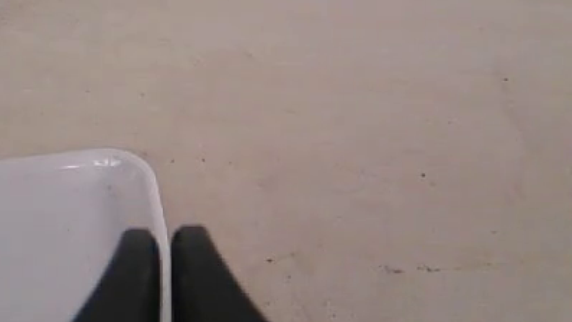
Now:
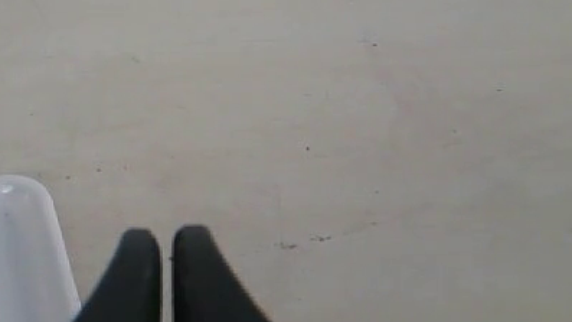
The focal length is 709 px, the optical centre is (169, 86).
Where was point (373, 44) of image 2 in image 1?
[504, 78]
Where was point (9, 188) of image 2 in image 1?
[116, 162]
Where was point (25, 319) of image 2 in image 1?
hidden
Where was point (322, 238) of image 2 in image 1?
[430, 269]
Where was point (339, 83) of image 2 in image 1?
[462, 112]
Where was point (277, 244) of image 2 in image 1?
[381, 267]
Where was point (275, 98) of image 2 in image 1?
[392, 118]
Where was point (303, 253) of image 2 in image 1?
[408, 281]
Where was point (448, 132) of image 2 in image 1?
out of view
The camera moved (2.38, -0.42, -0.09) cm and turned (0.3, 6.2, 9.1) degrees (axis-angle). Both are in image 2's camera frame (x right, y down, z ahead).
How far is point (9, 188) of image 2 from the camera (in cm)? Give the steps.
In image 1: (116, 162)
Lens distortion: small
With the camera's turn undone = (116, 162) rotated by (-0.3, -6.2, -9.1) degrees = (51, 180)
Disparity in x = 51 - 9 = 42 px
Pixels from centre = 51 - 169 = -118 px
Depth = (focal length * move right - pixels from centre * move ahead) / disparity = (709 * 2.38 - (-118) * (-0.09)) / 42 = (1687.42 - 10.62) / 42 = 1676.8 / 42 = 39.9 cm
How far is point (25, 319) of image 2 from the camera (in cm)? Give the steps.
In image 1: hidden, so can't triangulate
Estimated depth: about 33.2 cm
